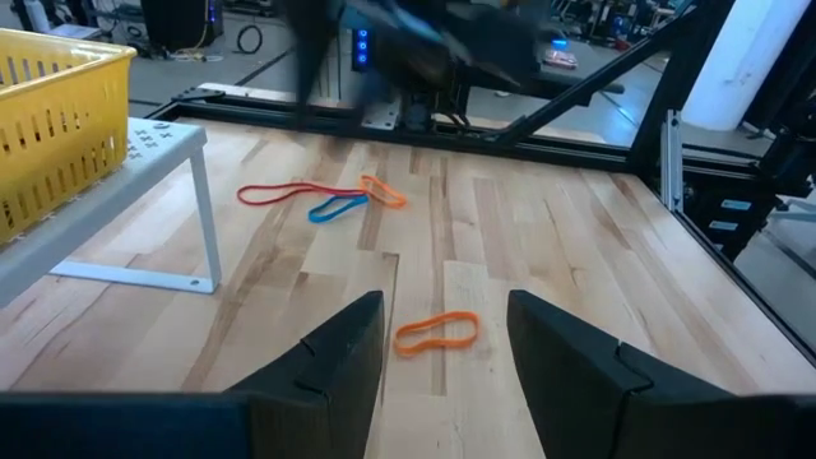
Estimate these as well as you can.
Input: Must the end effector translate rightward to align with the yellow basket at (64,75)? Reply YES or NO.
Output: NO
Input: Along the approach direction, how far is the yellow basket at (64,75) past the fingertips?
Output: 3.1 in
